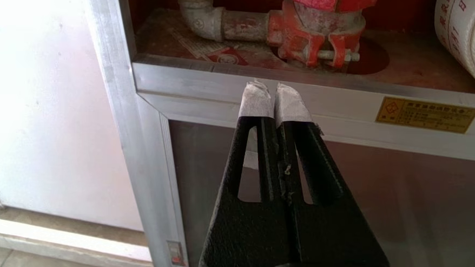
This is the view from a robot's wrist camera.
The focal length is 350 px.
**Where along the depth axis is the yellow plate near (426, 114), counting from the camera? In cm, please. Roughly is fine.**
roughly 35 cm

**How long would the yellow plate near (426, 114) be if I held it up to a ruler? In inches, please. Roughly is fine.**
roughly 4 in

